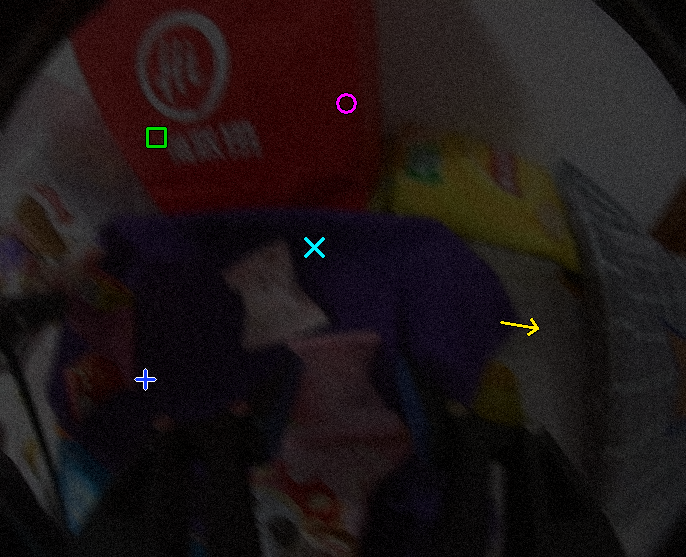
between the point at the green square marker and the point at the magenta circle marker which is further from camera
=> the point at the green square marker
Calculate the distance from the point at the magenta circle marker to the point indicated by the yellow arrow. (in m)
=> about 0.187 metres
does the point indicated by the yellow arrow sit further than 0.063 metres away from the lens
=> yes
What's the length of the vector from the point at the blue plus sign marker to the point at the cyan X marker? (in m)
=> about 0.166 metres
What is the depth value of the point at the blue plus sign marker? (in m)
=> about 0.148 metres
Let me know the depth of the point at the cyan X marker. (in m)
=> about 0.180 metres
